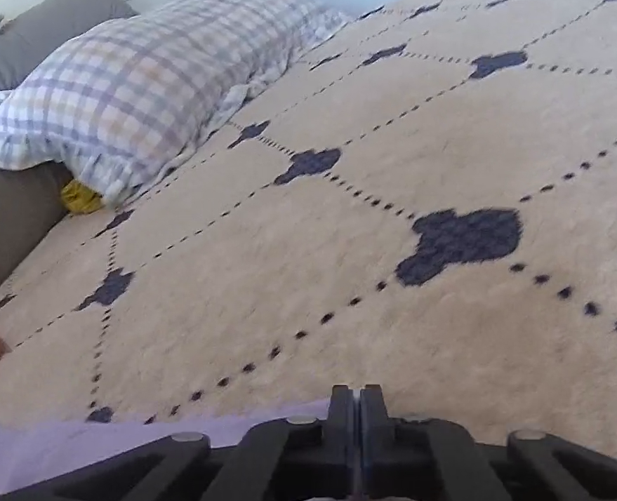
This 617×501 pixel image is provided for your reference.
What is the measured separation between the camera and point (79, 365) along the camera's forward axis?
0.328 m

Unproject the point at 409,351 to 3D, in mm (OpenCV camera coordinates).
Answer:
(37, 37, 190)

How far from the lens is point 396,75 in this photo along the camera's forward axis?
1.781 ft

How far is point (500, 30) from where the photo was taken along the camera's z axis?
1.719 feet

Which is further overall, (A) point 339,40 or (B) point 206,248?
(A) point 339,40

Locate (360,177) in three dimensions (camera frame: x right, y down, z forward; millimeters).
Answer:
(36, -51, 361)

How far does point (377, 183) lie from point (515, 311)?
0.571 feet

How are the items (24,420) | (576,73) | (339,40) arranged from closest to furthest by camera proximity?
(24,420)
(576,73)
(339,40)

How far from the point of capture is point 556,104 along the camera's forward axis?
31.1 centimetres

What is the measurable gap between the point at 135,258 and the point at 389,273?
0.957 feet

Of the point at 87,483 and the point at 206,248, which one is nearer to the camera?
the point at 87,483

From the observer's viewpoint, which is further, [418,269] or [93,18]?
[93,18]

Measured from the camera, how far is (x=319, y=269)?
0.274 metres

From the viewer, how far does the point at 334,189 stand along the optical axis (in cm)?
36.2

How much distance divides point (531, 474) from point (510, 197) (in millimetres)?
198

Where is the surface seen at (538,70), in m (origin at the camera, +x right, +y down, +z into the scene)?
(0.185, -0.150, 0.382)

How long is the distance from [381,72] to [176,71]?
327 mm

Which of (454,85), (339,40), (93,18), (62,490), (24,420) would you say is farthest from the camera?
(93,18)

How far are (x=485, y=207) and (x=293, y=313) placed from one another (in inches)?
4.27

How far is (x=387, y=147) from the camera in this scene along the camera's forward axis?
384 millimetres

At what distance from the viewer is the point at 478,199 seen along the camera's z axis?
259mm

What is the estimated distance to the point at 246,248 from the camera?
0.349 meters

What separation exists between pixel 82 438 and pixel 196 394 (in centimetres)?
5.7
